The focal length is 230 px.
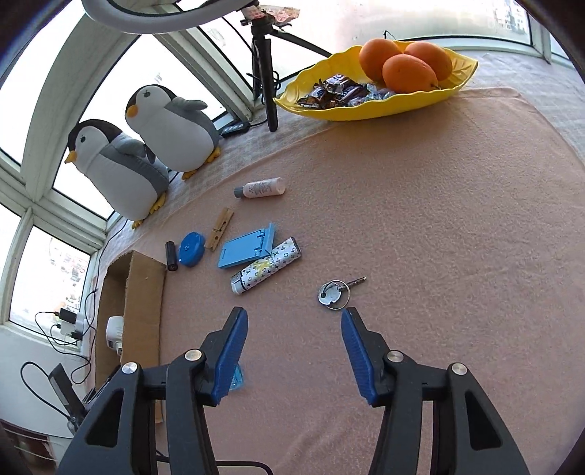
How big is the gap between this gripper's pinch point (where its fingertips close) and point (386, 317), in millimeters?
79

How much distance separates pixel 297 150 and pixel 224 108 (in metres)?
0.23

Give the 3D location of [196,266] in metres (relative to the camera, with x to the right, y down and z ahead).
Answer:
(-0.133, 0.017, 0.289)

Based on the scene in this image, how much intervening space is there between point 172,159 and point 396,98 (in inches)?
15.30

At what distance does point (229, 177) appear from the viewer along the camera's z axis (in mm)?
326

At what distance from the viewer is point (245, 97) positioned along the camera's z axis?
35.7cm

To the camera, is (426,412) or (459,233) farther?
(459,233)

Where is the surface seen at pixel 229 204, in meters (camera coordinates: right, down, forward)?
(-0.090, -0.070, 0.304)

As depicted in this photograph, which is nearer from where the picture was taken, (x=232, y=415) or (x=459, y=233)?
(x=459, y=233)

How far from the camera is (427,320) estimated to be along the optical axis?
0.14m

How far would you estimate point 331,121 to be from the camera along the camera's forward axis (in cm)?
27.9

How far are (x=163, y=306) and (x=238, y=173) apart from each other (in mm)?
234

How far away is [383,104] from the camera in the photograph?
0.18 m

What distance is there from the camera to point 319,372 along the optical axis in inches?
6.63

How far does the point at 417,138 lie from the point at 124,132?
56.3cm

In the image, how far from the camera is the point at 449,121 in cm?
19.0

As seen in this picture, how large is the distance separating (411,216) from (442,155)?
87 mm

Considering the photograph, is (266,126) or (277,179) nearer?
(277,179)

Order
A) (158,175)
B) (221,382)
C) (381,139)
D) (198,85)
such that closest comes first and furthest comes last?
(221,382)
(381,139)
(198,85)
(158,175)

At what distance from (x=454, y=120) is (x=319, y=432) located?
36.1 cm

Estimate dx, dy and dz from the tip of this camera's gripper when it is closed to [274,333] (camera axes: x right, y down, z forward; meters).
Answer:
(-0.019, 0.037, 0.071)

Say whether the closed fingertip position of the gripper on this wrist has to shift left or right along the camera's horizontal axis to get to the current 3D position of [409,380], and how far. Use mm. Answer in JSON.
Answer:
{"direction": "right", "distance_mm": 36}

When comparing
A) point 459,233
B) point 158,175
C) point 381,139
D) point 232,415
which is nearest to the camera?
point 459,233

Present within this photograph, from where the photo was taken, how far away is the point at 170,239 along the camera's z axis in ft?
1.15

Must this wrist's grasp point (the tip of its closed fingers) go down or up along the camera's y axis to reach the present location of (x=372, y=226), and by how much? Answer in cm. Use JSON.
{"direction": "up", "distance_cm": 6.1}

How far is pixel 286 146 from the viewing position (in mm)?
294

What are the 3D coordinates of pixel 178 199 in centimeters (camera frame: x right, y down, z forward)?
(-22.8, -10.8, 39.9)
